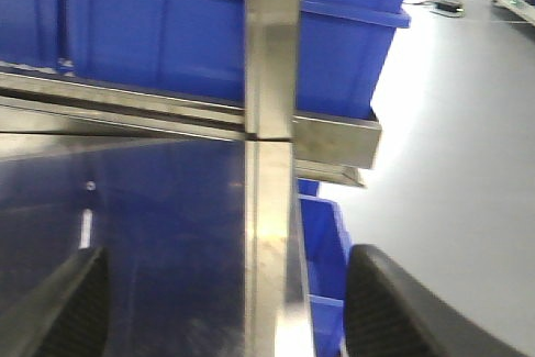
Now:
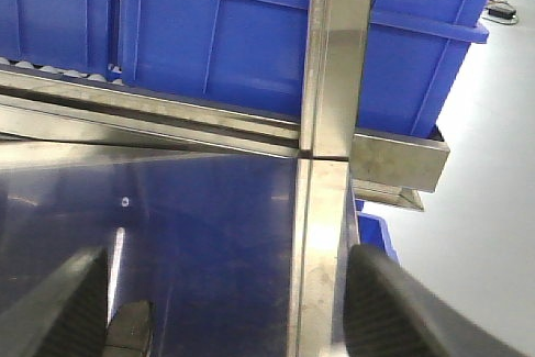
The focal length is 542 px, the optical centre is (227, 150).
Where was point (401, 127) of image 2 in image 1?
[338, 110]
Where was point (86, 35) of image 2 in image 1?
[36, 30]
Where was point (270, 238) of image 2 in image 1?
[217, 212]
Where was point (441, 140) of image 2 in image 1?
[375, 120]
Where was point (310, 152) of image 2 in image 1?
[255, 134]
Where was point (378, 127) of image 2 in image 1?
[317, 110]
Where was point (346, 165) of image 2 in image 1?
[289, 145]
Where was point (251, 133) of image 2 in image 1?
[199, 119]
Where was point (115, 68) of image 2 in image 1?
[66, 62]
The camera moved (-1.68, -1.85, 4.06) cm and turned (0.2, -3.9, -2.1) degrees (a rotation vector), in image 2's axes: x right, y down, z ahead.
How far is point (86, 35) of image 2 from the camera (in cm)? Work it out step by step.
In image 1: (36, 30)
Lens distortion: small
With the camera's turn undone = (36, 30) rotated by (-0.2, 3.9, 2.1) degrees = (81, 28)
Parallax in y = 28 − 35 = -7 px, too small to triangulate
Depth by eye ≈ 78.4 cm
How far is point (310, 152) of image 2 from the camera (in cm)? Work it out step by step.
In image 1: (255, 134)
Lens distortion: small
With the camera's turn undone = (255, 134) rotated by (-0.2, 3.9, 2.1) degrees = (293, 138)
Parallax in x = 293 − 310 = -17 px
Pixels from centre = 293 − 227 = 66 px
Depth = (focal length × move right − pixels from centre × move ahead) ÷ parallax = (542 × (-1.68) − 66 × 4.06) ÷ (-17) = (-910.56 − 267.96) ÷ (-17) = -1178.52 ÷ (-17) = 69.3 cm
